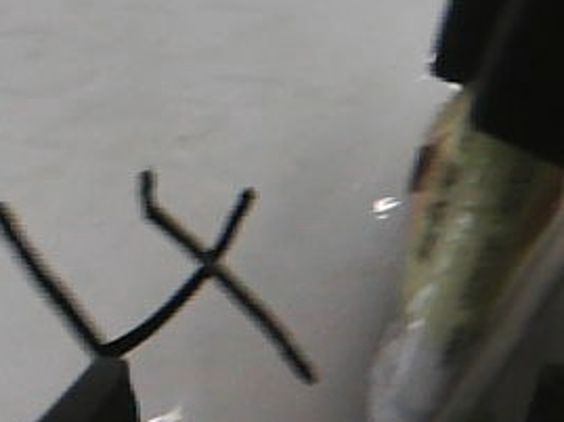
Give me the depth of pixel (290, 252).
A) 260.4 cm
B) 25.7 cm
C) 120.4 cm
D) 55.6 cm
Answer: B
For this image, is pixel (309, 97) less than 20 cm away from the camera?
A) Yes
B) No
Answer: B
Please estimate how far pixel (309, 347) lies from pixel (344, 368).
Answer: 1.0 cm
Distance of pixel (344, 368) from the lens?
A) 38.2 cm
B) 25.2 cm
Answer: B
